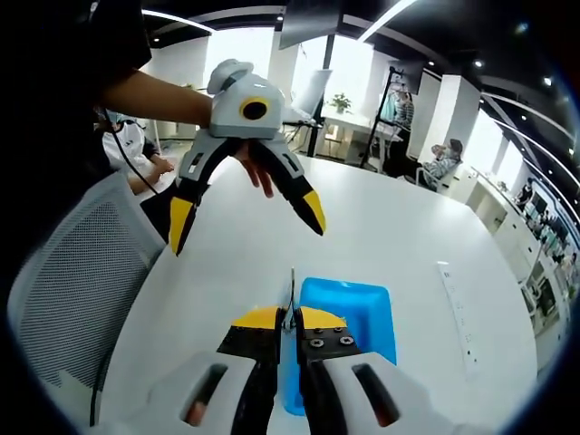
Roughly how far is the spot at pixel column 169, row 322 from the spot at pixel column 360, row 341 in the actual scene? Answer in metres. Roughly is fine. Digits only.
0.26

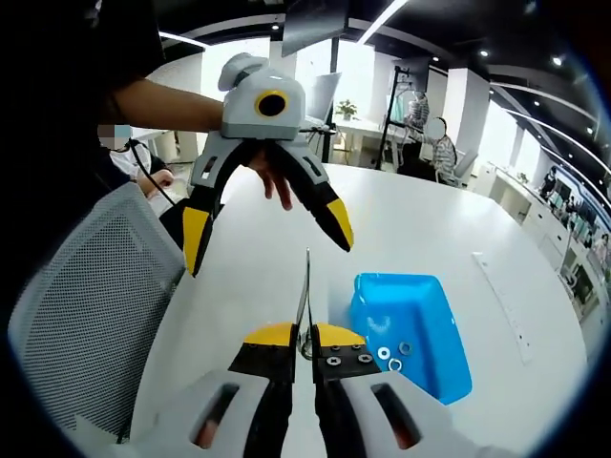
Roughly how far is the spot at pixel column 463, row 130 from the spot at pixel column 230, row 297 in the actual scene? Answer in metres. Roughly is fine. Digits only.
4.39

